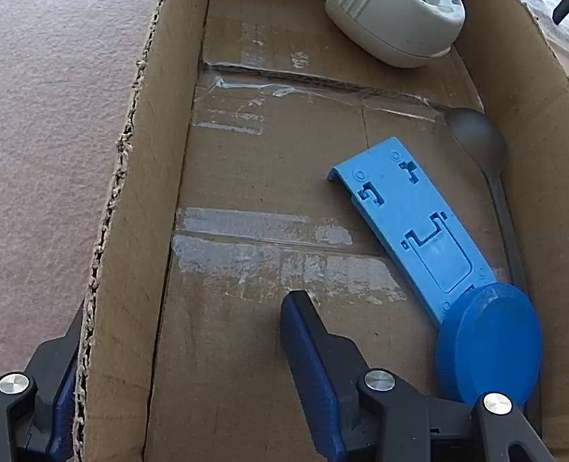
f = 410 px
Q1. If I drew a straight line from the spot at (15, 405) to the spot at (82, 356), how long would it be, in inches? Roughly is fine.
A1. Around 1 inch.

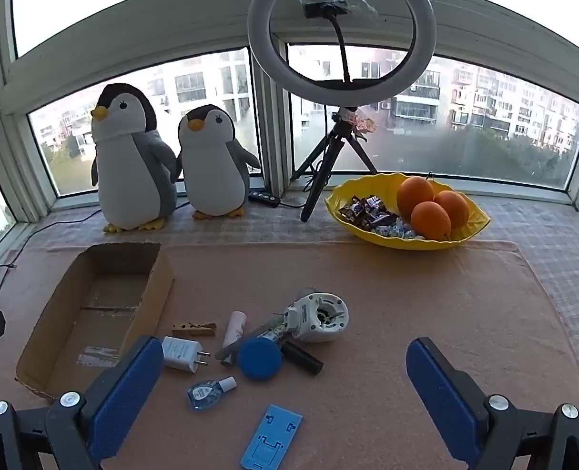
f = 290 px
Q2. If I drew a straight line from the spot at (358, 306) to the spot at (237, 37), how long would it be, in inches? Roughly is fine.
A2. Around 19 inches.

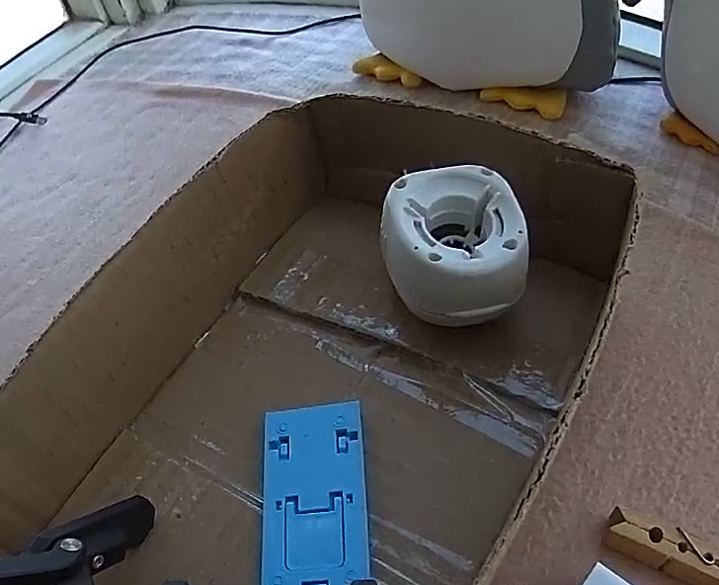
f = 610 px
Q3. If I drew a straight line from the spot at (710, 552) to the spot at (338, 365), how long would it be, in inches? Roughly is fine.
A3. Around 6 inches.

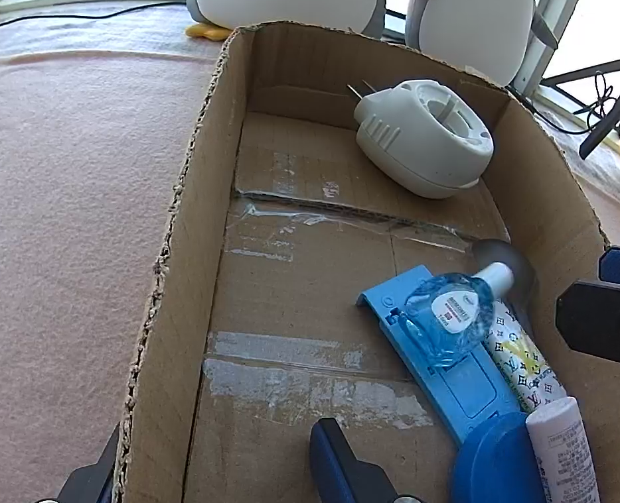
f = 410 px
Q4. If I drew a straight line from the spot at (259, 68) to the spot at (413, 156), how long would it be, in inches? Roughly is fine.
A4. Around 4 inches.

